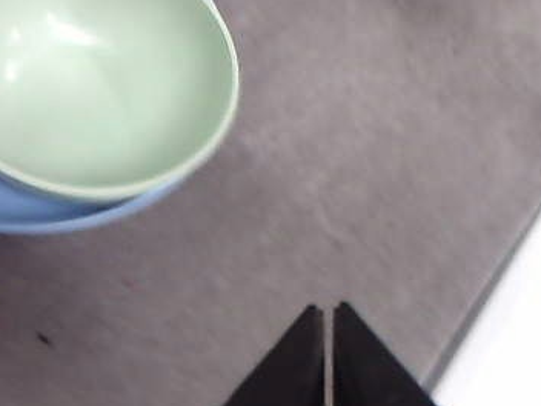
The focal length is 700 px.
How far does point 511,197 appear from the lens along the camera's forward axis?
435 millimetres

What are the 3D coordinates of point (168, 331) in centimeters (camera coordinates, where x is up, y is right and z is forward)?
(-6.1, -4.8, 34.5)

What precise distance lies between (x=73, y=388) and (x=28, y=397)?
0.018 m

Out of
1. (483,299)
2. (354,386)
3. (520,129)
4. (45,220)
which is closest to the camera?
(354,386)

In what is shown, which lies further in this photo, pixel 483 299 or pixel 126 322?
pixel 483 299

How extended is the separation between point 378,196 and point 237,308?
11.0cm

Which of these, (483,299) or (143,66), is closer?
(143,66)

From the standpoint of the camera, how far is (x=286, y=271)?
0.374 meters

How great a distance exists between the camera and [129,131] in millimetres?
366

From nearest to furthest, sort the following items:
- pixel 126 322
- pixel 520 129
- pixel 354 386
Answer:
pixel 354 386, pixel 126 322, pixel 520 129

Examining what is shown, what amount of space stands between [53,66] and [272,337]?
179mm

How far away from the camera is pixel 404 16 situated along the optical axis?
0.472m

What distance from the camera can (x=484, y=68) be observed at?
1.555 feet

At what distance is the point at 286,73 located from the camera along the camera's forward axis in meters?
0.424

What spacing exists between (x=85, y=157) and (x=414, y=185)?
0.624 ft

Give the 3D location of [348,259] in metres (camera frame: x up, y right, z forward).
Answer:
(-0.031, 0.043, 0.387)

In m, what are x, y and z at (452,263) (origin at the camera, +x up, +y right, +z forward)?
(-0.036, 0.106, 0.404)

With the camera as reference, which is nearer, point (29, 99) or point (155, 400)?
point (155, 400)

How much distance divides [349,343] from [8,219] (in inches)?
9.63

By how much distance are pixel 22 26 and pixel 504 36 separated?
12.82 inches

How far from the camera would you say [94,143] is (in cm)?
35.9

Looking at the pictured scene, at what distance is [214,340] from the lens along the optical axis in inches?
13.74

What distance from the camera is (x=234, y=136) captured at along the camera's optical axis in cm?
39.8
